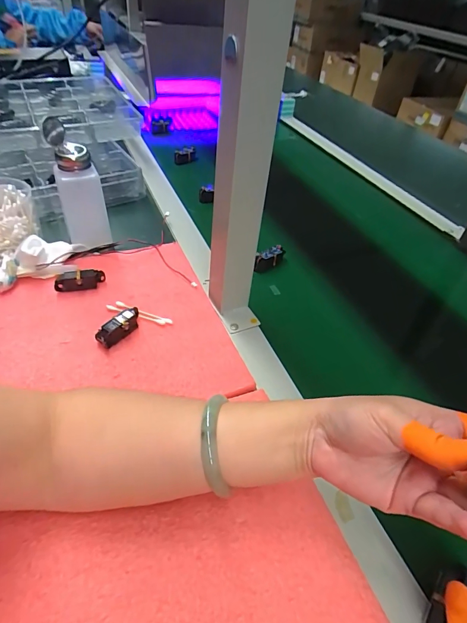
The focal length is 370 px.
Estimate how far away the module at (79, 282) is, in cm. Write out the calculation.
Opposite edges: (54, 283), (105, 277)
True size ≈ 6.2 cm
Size in the image = sqrt((105 - 54)^2 + (283 - 277)^2) = 51 px
Distance from the camera = focal length * true size / size in the image = 370 * 6.2 / 51 = 45.0 cm
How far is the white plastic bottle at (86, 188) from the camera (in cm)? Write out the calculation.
Opposite edges: (68, 141), (93, 248)
True size ≈ 14.3 cm
Size in the image = sqrt((93 - 68)^2 + (248 - 141)^2) = 110 px
Distance from the camera = focal length * true size / size in the image = 370 * 14.3 / 110 = 48.1 cm
